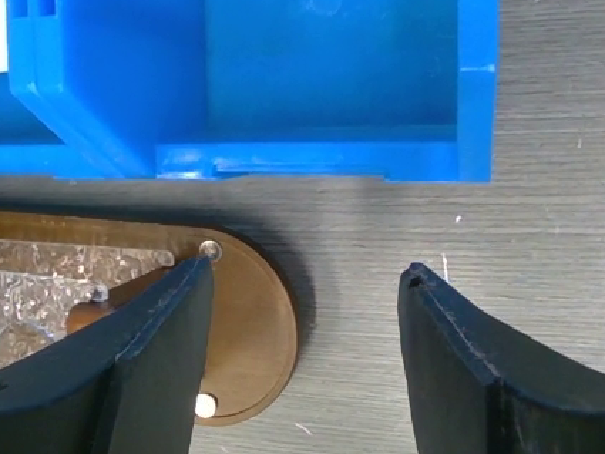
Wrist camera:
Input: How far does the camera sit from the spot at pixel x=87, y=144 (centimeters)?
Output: Relative to the camera, the spot at pixel x=87, y=144 sits at a depth of 24 centimeters.
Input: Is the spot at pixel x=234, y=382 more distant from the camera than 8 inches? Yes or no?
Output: yes
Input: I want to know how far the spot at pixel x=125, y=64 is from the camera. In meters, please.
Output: From where the picture was taken, the spot at pixel x=125, y=64 is about 0.24 meters away.
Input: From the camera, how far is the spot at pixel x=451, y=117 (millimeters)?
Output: The distance from the camera to the spot at pixel x=451, y=117 is 278 millimeters.
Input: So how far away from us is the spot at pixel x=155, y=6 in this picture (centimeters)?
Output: The estimated depth of the spot at pixel x=155, y=6 from the camera is 26 centimeters.
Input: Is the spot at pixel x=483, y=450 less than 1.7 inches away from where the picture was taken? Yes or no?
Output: no
